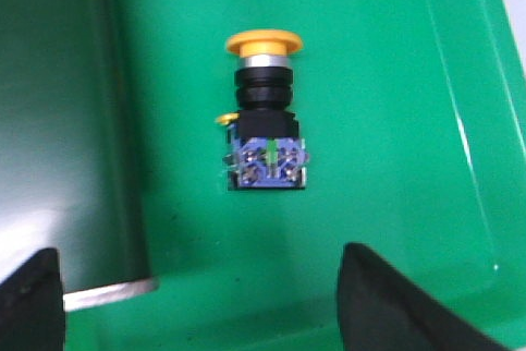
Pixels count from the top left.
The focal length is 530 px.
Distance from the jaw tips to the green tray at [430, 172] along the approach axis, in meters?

0.181 m

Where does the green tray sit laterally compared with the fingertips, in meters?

right: 0.125 m

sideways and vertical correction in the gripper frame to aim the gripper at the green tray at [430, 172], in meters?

right: 0.125 m / down: 0.052 m

